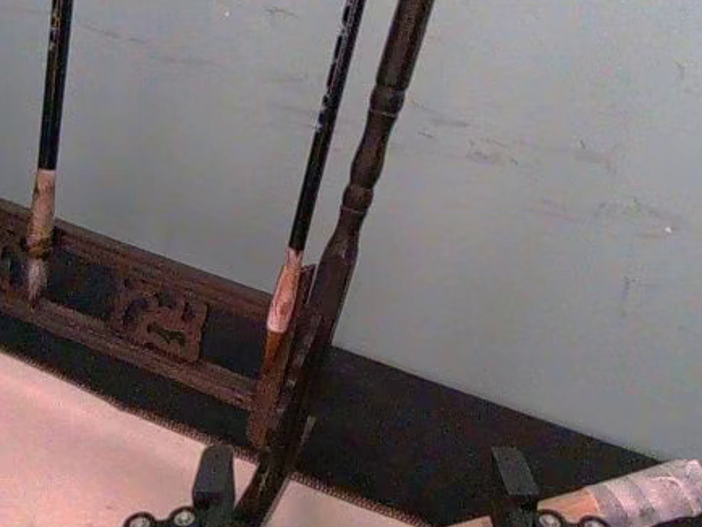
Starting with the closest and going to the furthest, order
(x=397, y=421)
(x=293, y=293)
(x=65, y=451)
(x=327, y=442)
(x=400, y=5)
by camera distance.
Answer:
(x=400, y=5), (x=293, y=293), (x=65, y=451), (x=327, y=442), (x=397, y=421)

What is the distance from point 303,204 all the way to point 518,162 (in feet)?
0.670

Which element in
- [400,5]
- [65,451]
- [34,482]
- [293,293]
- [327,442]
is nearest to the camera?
[400,5]

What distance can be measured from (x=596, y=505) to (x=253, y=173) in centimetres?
33.6

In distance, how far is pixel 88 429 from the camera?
0.324m

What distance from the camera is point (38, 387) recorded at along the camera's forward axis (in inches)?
13.46

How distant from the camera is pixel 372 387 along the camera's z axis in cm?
43.7

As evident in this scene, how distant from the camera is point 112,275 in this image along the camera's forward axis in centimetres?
30.2

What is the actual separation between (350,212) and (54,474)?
0.186 m

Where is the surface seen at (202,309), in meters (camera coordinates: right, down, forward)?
(-0.068, 0.021, 0.291)

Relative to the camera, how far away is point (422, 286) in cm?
45.0

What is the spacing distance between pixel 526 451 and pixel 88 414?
267 mm

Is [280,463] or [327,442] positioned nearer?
[280,463]

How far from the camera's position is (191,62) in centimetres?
44.1

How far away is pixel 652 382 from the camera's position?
0.430 m

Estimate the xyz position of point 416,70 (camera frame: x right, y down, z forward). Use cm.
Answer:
(4.1, -12.3, 40.6)

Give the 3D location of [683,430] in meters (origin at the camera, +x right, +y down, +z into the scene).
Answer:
(0.225, 0.114, 0.435)

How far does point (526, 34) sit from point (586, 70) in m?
0.041

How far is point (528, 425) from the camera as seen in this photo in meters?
0.439

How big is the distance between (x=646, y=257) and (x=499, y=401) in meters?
0.142

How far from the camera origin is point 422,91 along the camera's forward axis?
0.409m

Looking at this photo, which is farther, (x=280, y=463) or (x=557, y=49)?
(x=557, y=49)

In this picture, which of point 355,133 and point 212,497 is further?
point 355,133
